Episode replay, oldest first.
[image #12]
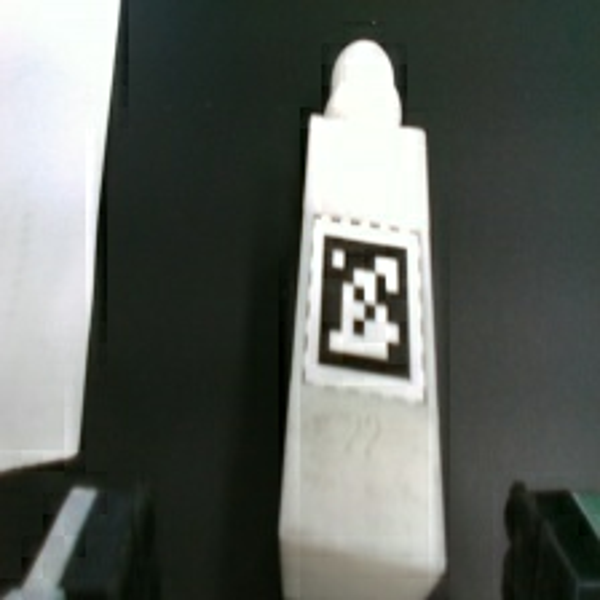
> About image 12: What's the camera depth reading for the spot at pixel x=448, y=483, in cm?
The camera is 11.3 centimetres from the spot at pixel x=448, y=483.
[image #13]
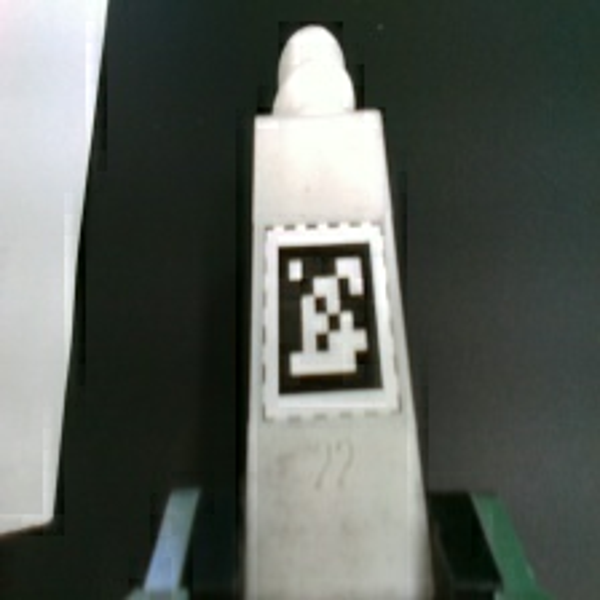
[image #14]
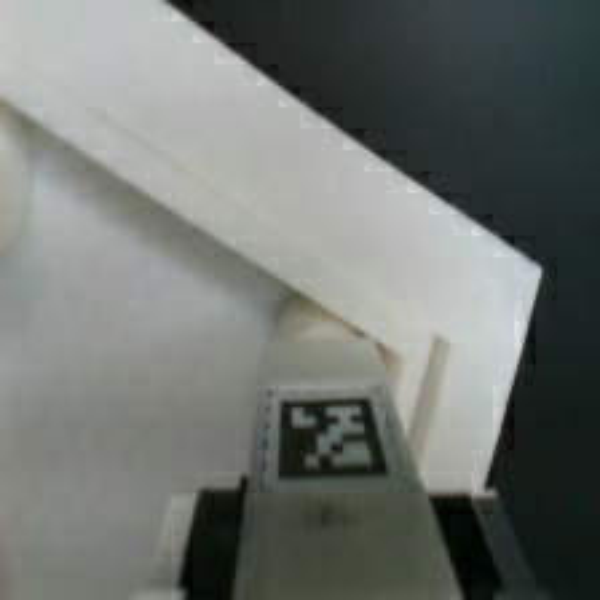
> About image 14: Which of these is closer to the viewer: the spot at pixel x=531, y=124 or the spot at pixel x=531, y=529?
The nearer one is the spot at pixel x=531, y=124.
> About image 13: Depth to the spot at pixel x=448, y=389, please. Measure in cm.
Around 11.3 centimetres.
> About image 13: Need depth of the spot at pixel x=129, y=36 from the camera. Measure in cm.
Depth: 15.8 centimetres.
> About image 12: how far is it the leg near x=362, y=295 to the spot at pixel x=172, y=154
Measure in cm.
Somewhere around 8.4 centimetres.
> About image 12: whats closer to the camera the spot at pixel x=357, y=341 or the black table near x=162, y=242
The nearer one is the spot at pixel x=357, y=341.
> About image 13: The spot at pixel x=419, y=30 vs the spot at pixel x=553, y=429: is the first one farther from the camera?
Yes.
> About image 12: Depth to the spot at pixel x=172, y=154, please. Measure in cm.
Somewhere near 14.8 centimetres.
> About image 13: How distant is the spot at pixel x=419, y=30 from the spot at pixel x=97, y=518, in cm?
approx 14.0 centimetres
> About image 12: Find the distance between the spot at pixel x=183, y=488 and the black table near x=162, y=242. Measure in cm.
~4.8 centimetres
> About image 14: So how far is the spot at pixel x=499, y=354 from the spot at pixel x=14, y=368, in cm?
Just about 15.5 centimetres.
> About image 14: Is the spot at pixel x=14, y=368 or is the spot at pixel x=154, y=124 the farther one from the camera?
The spot at pixel x=14, y=368 sits farther back.
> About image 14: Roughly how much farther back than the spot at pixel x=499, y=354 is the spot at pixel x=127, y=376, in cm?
2.6 centimetres behind.
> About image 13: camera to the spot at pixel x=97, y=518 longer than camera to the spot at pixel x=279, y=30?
No.
